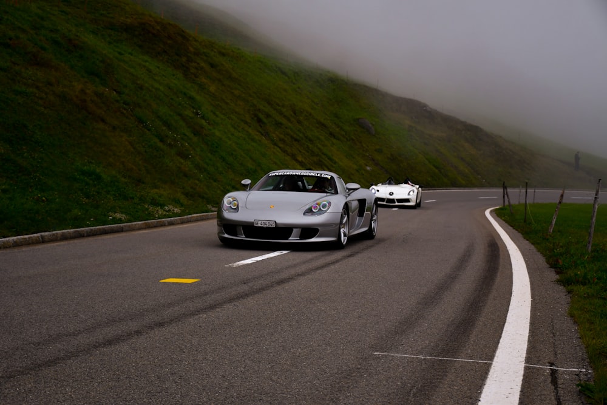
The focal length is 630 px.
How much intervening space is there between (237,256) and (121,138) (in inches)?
521

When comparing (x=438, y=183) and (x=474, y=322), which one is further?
(x=438, y=183)

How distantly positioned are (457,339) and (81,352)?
2.67 meters

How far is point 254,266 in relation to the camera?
318 inches

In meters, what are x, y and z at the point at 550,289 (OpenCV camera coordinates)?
(2.81, 0.99, 7.16)

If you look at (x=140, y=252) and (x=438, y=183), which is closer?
(x=140, y=252)

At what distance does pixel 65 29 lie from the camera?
26.8 meters

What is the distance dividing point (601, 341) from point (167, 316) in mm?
3363

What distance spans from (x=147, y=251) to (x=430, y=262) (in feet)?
14.0

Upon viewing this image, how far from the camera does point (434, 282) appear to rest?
24.1ft

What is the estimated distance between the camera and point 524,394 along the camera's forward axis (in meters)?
3.51

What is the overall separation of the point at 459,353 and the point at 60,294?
388 centimetres

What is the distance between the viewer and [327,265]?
855 centimetres

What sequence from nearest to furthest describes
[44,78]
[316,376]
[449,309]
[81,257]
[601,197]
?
[316,376] < [449,309] < [81,257] < [44,78] < [601,197]

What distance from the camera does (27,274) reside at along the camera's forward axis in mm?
7359

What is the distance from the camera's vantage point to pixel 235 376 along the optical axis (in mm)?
3715

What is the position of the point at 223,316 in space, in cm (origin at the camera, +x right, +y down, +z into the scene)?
(-67, 95, 526)

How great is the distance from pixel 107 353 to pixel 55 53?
2206 centimetres

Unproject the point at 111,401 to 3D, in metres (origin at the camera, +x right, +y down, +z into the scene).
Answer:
(-0.99, 1.03, 3.25)

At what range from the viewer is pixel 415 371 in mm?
3900

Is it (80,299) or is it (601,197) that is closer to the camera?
(80,299)

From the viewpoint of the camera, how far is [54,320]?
4.98 m

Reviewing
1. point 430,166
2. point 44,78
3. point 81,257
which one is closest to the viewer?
point 81,257
